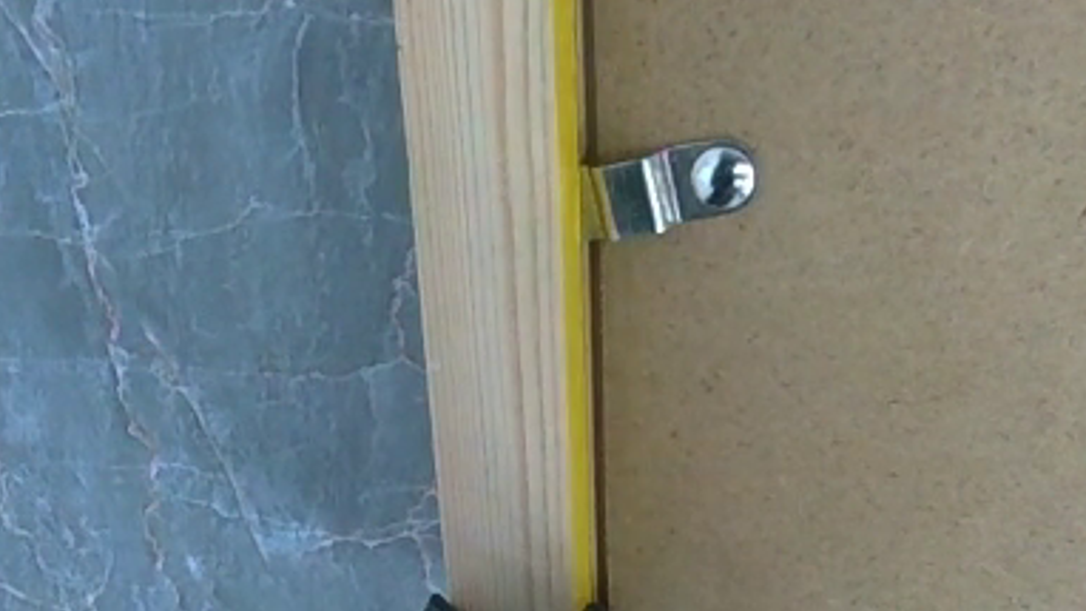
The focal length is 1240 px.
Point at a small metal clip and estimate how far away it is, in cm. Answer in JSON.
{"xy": [669, 188], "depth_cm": 12.3}
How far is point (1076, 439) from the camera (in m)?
0.124
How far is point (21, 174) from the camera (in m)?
0.154
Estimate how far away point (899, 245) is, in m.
0.121
